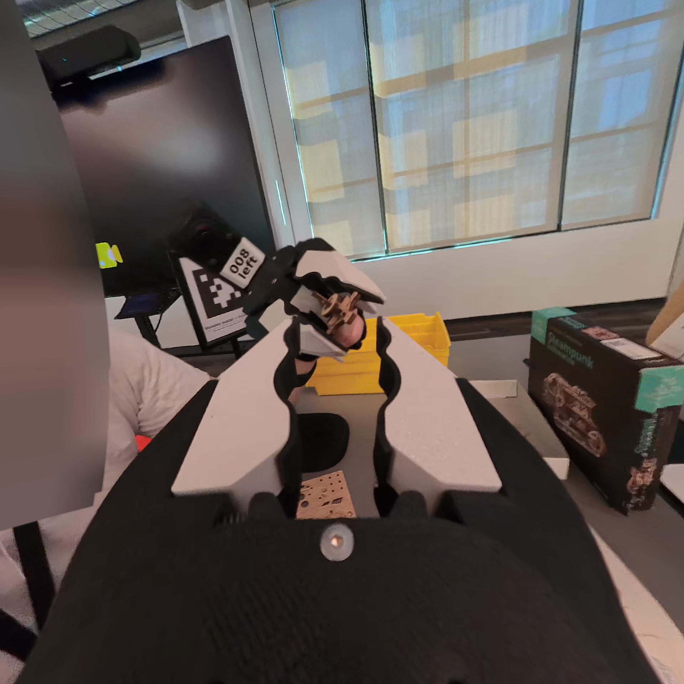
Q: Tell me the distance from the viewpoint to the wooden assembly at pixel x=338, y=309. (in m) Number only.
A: 0.16
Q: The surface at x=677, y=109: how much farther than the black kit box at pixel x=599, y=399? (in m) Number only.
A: 1.88
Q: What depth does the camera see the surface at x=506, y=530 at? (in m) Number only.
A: 0.06
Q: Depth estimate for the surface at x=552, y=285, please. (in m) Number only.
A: 2.72
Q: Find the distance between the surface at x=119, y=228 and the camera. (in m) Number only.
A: 1.52
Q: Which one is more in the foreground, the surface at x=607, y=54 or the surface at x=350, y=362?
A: surface at x=350, y=362
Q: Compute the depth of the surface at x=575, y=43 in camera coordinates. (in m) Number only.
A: 2.18
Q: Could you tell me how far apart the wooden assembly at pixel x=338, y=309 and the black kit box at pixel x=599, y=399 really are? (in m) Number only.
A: 0.32
